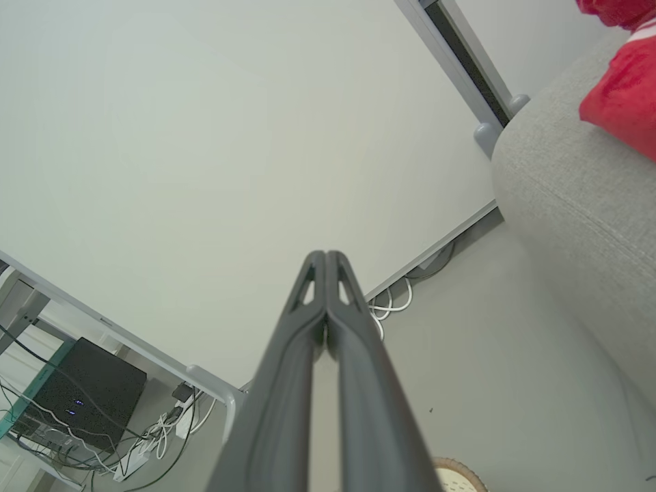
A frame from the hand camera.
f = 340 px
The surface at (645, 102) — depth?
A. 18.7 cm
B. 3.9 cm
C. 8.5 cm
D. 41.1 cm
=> A.
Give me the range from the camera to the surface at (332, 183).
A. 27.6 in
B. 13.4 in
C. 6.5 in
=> A.
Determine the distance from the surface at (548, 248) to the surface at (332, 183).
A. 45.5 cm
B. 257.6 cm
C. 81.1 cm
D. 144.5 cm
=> A.
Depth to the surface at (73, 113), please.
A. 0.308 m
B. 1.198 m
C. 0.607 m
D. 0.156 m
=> C.
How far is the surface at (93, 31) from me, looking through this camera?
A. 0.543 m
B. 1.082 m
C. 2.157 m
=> A.
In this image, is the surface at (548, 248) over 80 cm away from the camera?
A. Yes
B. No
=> B.
